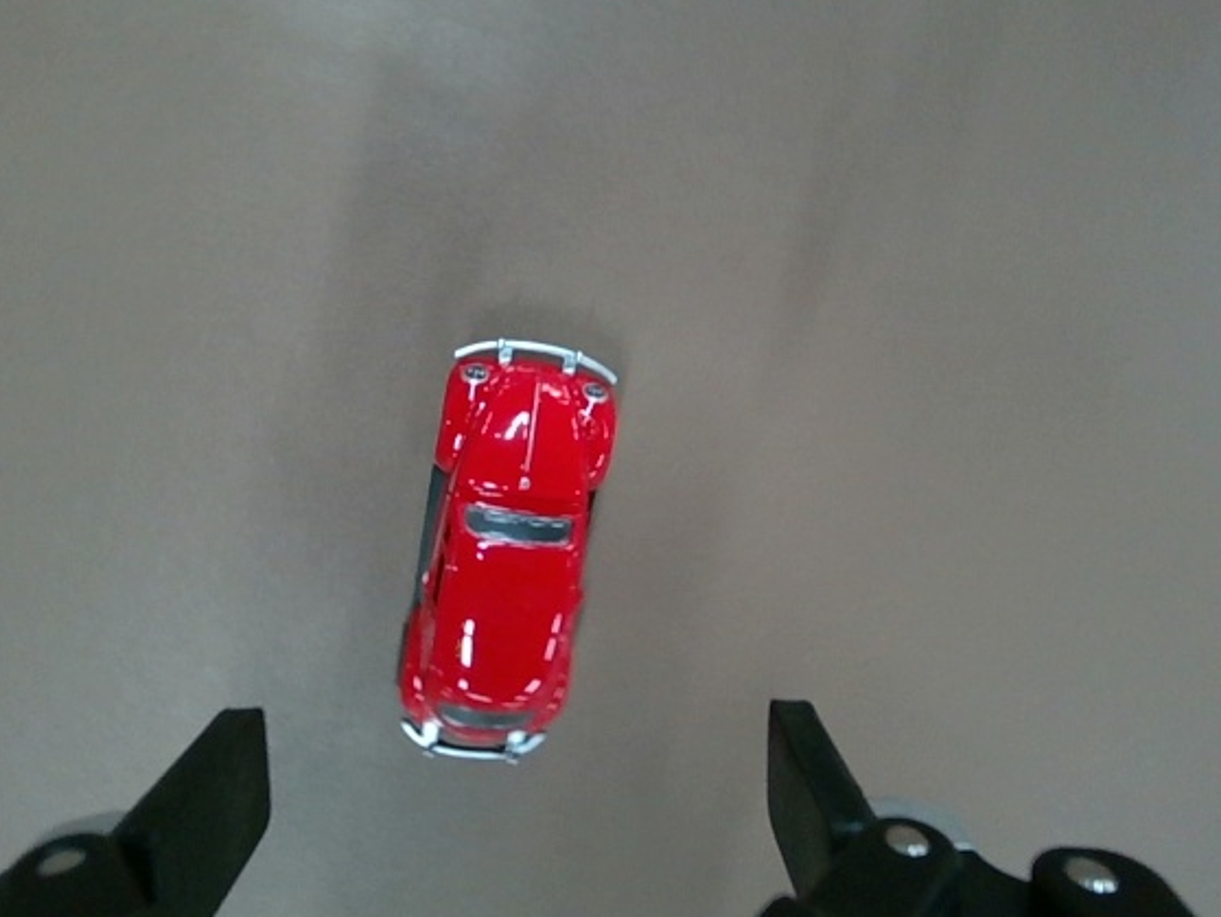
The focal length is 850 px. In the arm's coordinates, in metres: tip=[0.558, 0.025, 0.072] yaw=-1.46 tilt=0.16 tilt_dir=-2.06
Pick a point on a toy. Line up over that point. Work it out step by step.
Toy: pixel (506, 561)
Spot straight below the gripper: (509, 618)
Offset right in the picture ≈ 0.000 m
Offset up in the picture ≈ 0.015 m
Picture right, in the arm's axes = (cos(yaw), sin(yaw)) = (cos(-1.46), sin(-1.46)) = (0.111, -0.994)
Picture up, in the arm's axes = (-sin(yaw), cos(yaw)) = (0.994, 0.111)
Move = offset right × picture right + offset up × picture up = 0.000 × (0.111, -0.994) + 0.015 × (0.994, 0.111) = (0.015, 0.002) m
New position = tip + move = (0.558, 0.025) + (0.015, 0.002) = (0.573, 0.027) m
Length of the move = √(0.015² + 0.002²) = 0.015 m
Lined up to begin with (within 0.02 m)? 0.015 < 0.02, so yes
